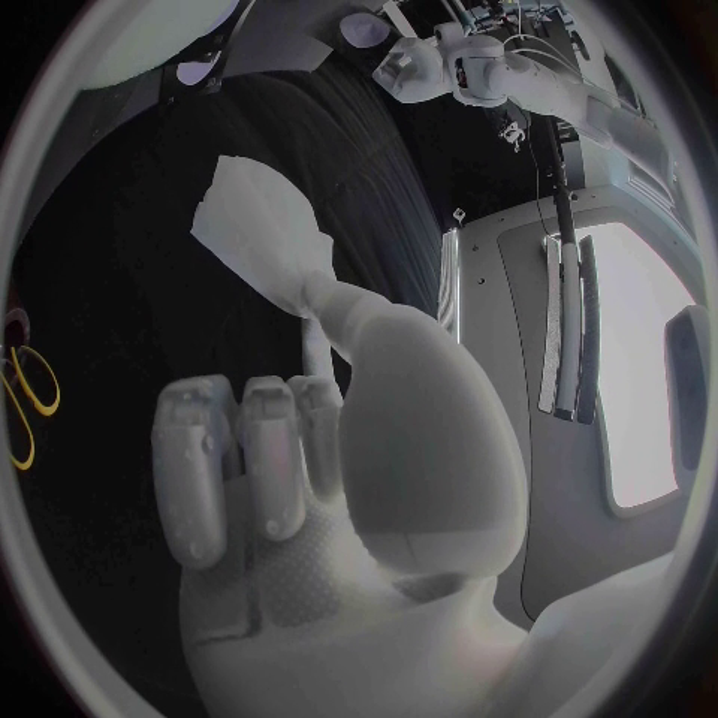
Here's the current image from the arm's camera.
**depth from camera for the spot at (488, 217)
In inches, please. A rough figure will do. Spell it out.**
eighty-two inches

**The spot at (465, 186) is it farther from camera than the spot at (527, 392)? (yes/no)**
yes

**Judging from the image, how far is the spot at (527, 392) from the spot at (202, 186), in inches? A rough figure will do. Spell it out.**
seventy-two inches

**What's the z-distance of the spot at (243, 362) from the camera, in inches? A rough figure will do. Spell it out.**
twenty-one inches

